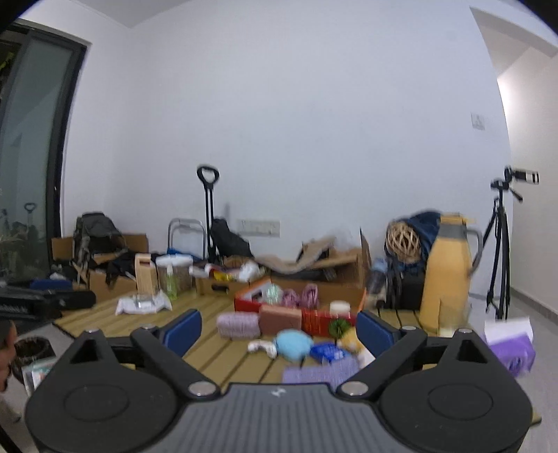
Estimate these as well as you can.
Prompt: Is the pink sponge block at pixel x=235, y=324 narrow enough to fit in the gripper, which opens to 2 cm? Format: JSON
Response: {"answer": false}

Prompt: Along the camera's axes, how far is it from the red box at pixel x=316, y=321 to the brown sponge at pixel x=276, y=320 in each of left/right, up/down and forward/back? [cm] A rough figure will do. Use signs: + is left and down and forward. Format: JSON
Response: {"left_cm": 9, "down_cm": 0, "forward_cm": 0}

